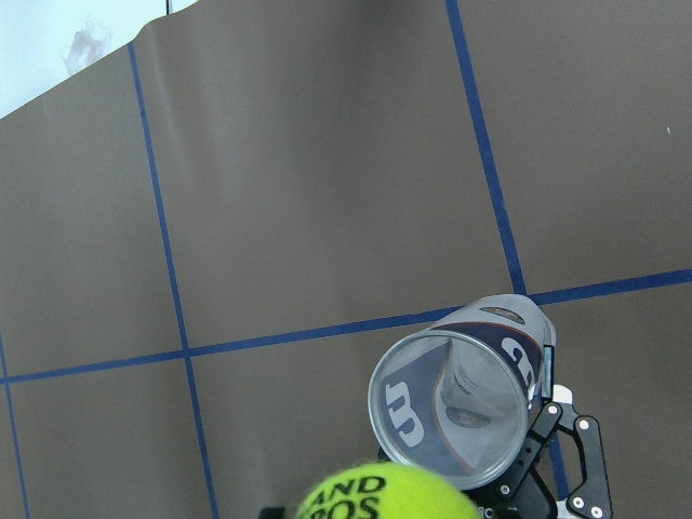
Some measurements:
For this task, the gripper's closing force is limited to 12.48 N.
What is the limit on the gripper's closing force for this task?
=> The gripper's closing force is limited to 12.48 N.
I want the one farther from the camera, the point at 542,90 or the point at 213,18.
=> The point at 213,18
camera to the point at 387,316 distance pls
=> 48.9 cm
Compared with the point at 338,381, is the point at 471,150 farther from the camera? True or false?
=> False
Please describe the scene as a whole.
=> The view shows a grey surface crossed by blue lines that form a grid, with a white area at the upper left corner. A clear cup with printed lettering lies toward the lower right, its open end facing the camera, beside black mechanical gripper parts. A rounded, bright green object with dark lettering is partly visible at the bottom edge.
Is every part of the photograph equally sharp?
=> No, the bright green object at the bottom edge appears blurred compared with the rest of the scene.
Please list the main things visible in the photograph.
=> Clear cup, green lettered object, black gripper parts, grey surface, blue lines
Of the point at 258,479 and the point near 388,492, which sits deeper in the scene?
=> The point at 258,479
